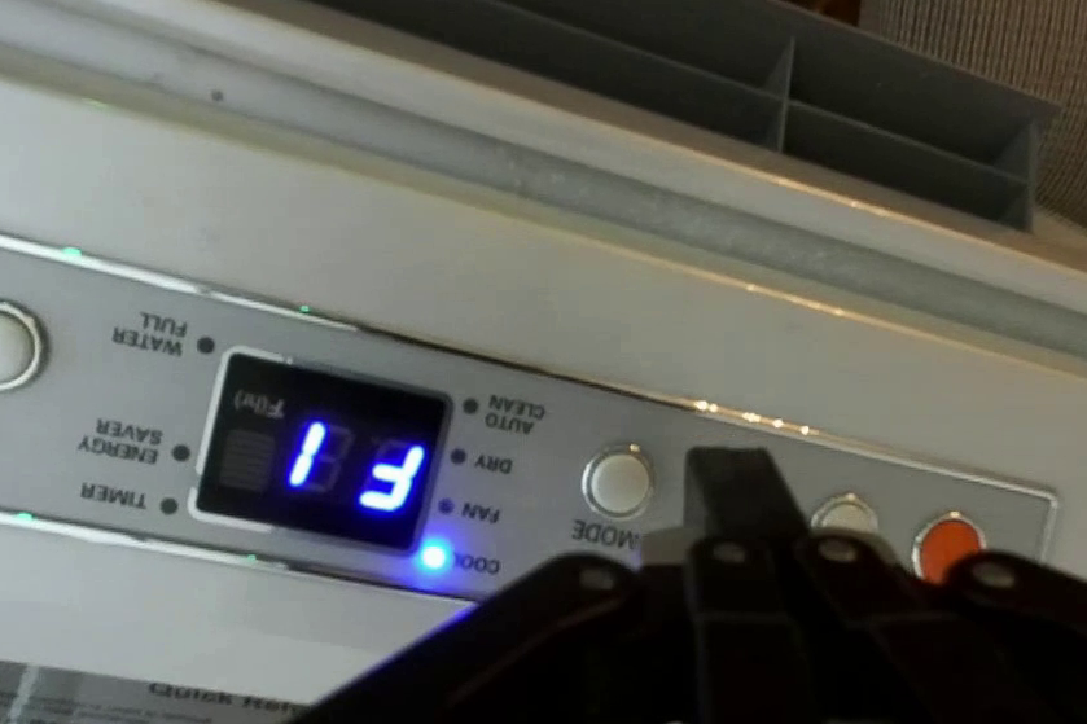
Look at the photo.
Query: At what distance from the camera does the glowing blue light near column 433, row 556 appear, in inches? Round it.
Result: 7
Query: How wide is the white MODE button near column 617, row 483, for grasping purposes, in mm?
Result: 14
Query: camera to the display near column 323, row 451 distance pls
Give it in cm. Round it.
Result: 18
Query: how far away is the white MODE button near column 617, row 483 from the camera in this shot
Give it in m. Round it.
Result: 0.19
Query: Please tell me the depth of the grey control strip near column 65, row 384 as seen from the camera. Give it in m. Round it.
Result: 0.17
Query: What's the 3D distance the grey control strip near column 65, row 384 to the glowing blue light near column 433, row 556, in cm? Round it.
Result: 7
